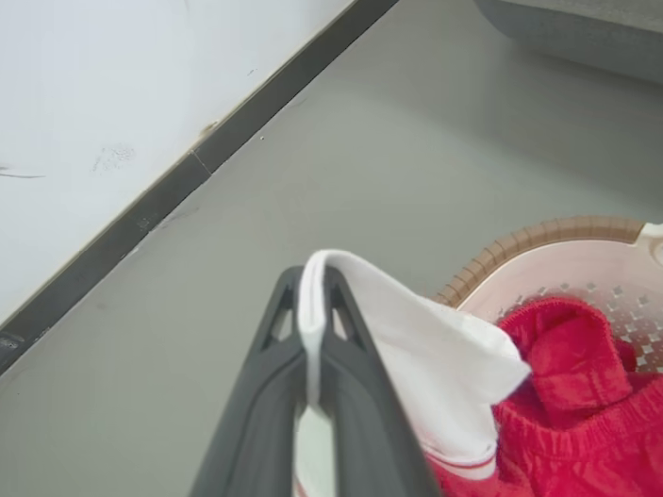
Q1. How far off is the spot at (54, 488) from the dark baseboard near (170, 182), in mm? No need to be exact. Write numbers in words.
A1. Three hundred forty-nine millimetres.

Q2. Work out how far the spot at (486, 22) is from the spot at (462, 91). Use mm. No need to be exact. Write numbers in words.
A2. One hundred twenty-seven millimetres.

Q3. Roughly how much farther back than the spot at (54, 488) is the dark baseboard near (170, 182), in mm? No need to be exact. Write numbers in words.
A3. One hundred twenty-three millimetres.

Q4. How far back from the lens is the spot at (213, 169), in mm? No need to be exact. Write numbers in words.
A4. Six hundred two millimetres.

